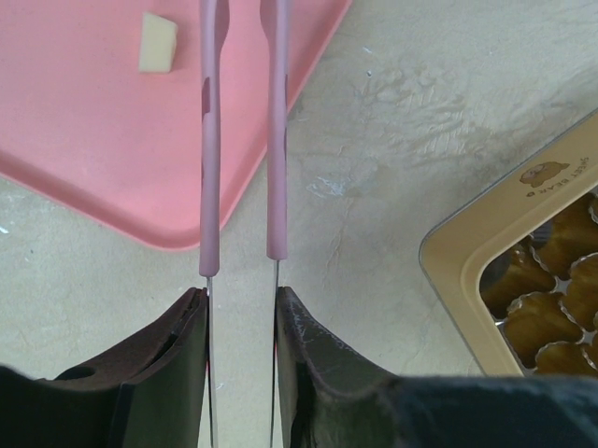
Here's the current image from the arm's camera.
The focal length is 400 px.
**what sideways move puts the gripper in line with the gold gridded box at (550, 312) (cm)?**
19.2 centimetres to the right

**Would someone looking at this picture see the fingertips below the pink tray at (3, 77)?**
yes

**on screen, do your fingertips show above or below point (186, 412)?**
above

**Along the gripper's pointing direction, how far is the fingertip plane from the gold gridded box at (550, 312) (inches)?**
2.0 inches

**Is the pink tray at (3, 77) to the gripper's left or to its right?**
left

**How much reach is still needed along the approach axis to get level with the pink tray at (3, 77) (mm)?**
113 millimetres

